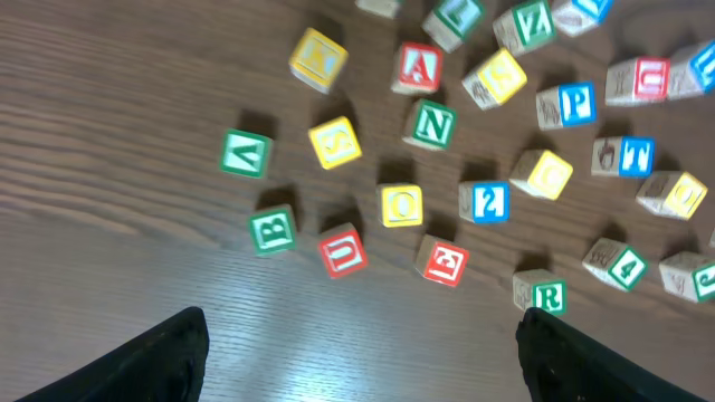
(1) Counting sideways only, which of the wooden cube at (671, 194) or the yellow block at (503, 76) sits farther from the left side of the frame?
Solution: The wooden cube.
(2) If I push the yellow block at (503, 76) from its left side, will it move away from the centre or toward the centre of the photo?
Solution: Away from the centre.
